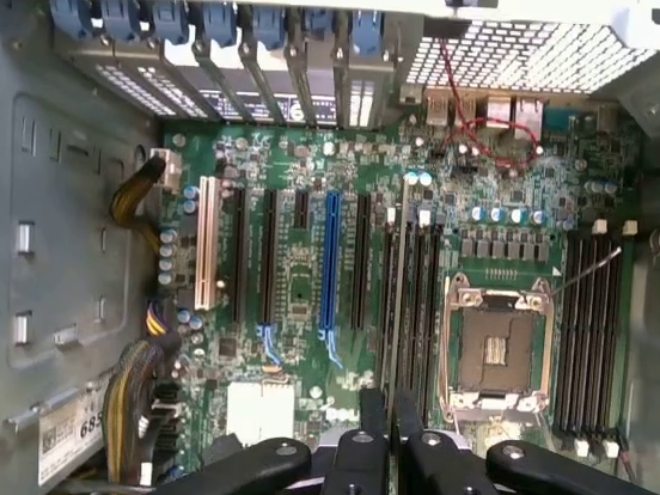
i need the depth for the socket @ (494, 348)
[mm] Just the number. 314
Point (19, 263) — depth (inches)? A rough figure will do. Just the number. 8
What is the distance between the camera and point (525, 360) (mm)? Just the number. 313
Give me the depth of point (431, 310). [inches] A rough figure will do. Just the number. 12
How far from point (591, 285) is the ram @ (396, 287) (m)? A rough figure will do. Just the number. 0.13
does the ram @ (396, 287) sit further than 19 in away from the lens No.
